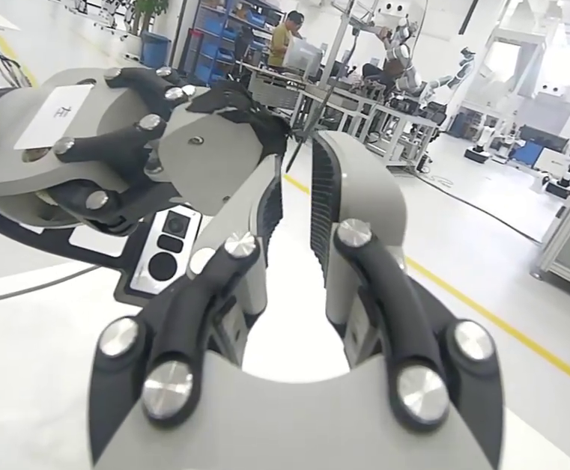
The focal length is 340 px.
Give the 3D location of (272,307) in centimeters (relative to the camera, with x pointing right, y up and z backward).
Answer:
(-1.7, -10.2, -54.1)

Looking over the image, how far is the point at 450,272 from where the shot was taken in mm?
2412

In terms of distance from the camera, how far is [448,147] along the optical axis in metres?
6.173

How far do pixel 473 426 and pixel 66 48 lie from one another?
5.520m

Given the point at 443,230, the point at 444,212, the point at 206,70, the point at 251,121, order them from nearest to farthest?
the point at 251,121 → the point at 443,230 → the point at 444,212 → the point at 206,70

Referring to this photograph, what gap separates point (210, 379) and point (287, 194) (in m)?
2.673

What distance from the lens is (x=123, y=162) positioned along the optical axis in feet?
0.416

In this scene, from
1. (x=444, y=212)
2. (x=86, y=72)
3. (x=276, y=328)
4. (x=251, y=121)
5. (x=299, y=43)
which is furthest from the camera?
(x=299, y=43)

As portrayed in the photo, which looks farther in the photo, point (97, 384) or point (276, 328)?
point (276, 328)

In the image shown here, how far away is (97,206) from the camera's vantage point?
127 millimetres

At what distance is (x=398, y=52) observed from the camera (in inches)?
132.70

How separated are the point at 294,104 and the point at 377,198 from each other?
4627mm

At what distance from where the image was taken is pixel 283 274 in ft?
2.039

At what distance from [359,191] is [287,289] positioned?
509mm

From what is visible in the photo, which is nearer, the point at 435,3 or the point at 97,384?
the point at 97,384

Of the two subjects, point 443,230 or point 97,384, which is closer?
point 97,384

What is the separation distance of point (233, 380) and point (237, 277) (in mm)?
22

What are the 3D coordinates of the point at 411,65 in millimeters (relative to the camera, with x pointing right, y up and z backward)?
(1482, 1957, -3474)

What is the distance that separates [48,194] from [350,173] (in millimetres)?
122

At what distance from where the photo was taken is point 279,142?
5.17 inches

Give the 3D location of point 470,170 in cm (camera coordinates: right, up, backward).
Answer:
(327.7, 114.6, -564.1)

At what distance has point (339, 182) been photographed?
0.309 ft

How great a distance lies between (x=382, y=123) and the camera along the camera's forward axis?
4098mm
